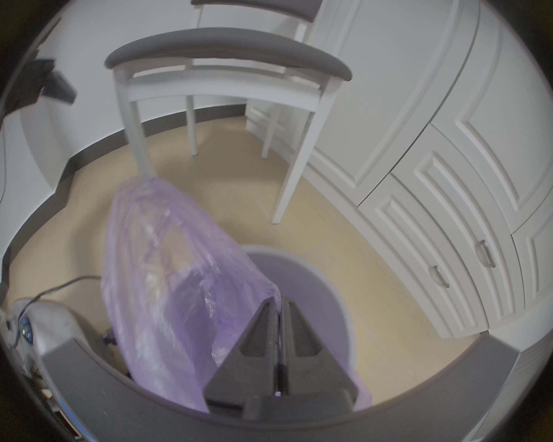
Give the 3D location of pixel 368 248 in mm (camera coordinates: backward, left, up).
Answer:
(-534, -367, -105)

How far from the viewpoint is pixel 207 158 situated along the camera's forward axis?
606 millimetres

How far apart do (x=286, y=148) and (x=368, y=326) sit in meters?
0.783

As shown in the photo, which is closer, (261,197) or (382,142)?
(382,142)

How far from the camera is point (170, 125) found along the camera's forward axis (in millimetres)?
687

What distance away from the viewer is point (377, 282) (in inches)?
17.97

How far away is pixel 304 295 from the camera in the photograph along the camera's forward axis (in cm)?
20.9

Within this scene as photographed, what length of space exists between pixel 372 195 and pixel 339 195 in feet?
0.448

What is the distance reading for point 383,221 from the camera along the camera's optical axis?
45.6 cm

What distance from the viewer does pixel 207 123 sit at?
2.606ft

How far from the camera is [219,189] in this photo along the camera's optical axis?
0.522 metres

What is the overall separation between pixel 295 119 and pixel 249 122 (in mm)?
378

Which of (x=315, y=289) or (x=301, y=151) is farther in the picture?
(x=301, y=151)

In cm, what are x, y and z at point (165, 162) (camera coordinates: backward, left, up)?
(-53.8, 49.0, 26.3)

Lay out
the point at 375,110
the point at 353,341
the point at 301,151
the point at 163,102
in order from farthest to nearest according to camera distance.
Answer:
1. the point at 163,102
2. the point at 375,110
3. the point at 301,151
4. the point at 353,341

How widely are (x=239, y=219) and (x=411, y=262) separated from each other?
62.9 centimetres

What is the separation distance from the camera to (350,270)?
0.463 meters

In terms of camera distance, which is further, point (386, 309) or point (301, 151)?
point (386, 309)

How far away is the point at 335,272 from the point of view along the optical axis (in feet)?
1.466

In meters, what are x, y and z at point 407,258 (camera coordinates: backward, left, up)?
(-0.422, -0.474, -0.131)

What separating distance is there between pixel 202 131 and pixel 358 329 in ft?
3.766

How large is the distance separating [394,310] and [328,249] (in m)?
0.352

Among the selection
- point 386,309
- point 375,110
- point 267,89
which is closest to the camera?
point 267,89
